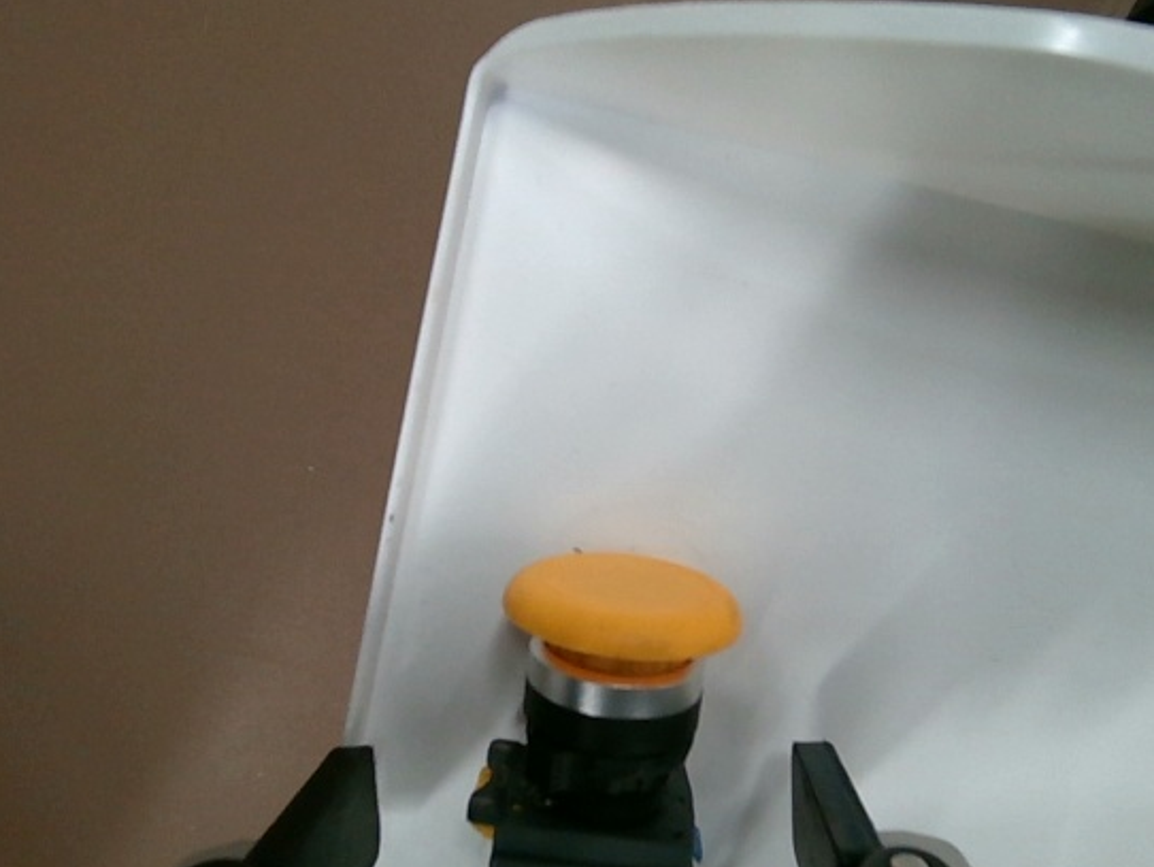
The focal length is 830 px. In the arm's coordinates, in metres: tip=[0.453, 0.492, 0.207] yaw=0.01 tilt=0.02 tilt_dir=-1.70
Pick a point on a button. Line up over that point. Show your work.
Button: at (616, 704)
Spot straight below the gripper: (585, 767)
Error right in the image ≈ 0.007 m
Error up in the image ≈ 0.024 m
Image right, in the arm's axes = (cos(yaw), sin(yaw)) = (cos(0.01), sin(0.01)) = (1.000, 0.010)
Image up, in the arm's axes = (-sin(yaw), cos(yaw)) = (-0.010, 1.000)
Move = error right · image right + error up · image up = 0.007 · (1.000, 0.010) + 0.024 · (-0.010, 1.000) = (0.007, 0.024) m
Target = tip + move = (0.453, 0.492) + (0.007, 0.024) = (0.460, 0.516) m
Length of the move = √(0.007² + 0.024²) = 0.025 m
Lined up already (within 0.02 m)? 0.025 ≥ 0.02, so no
